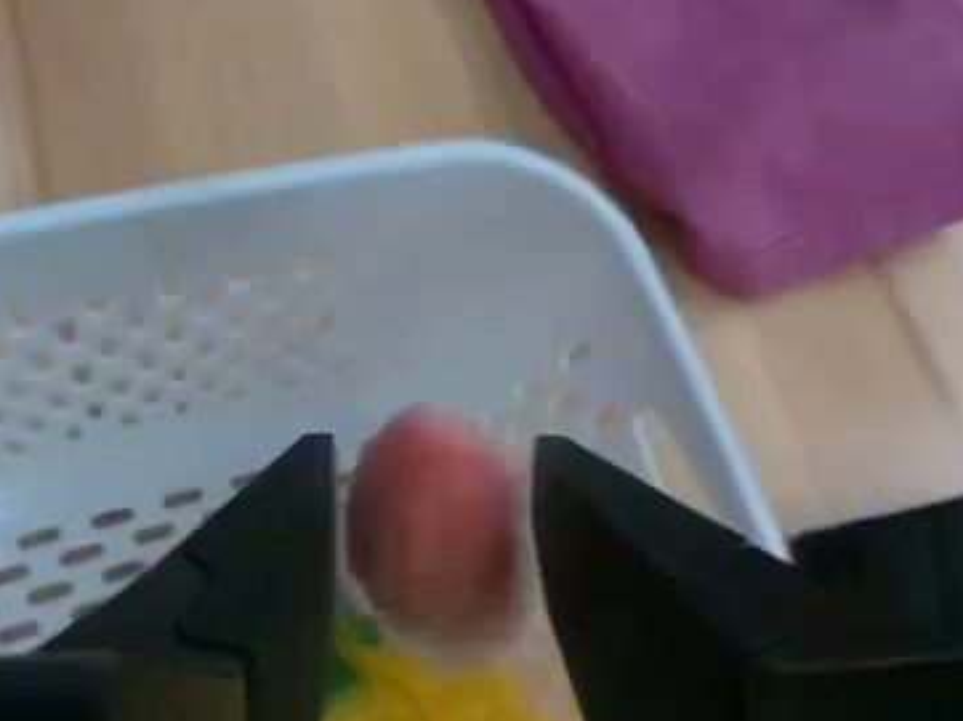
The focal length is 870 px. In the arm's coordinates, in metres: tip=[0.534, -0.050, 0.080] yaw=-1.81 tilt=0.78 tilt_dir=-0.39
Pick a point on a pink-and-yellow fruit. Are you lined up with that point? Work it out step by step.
Pink-and-yellow fruit: at (429, 538)
Spot straight below the gripper: (457, 472)
Error right in the picture ≈ -0.004 m
Error up in the picture ≈ -0.008 m
Picture right, in the arm's axes = (cos(yaw), sin(yaw)) = (cos(-1.81), sin(-1.81)) = (-0.237, -0.972)
Picture up, in the arm's axes = (-sin(yaw), cos(yaw)) = (0.972, -0.237)
Move = error right × picture right + error up × picture up = -0.004 × (-0.237, -0.972) + (-0.008) × (0.972, -0.237) = (-0.007, 0.006) m
Goal = tip + move = (0.534, -0.050) + (-0.007, 0.006) = (0.527, -0.044) m
Length of the move = √((-0.007)² + 0.006²) = 0.009 m
Lined up (within 0.02 m)? 0.009 < 0.02, so yes
